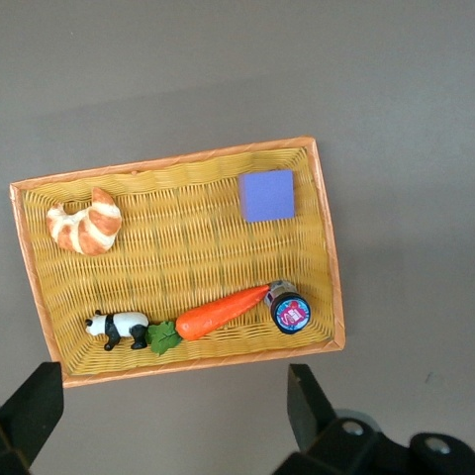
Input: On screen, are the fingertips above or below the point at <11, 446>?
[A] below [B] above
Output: B
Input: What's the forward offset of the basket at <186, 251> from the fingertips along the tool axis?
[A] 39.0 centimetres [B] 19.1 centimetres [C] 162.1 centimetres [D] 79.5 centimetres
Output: A
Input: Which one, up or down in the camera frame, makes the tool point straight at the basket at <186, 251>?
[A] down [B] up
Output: B
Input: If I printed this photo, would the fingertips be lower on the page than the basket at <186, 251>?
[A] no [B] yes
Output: B
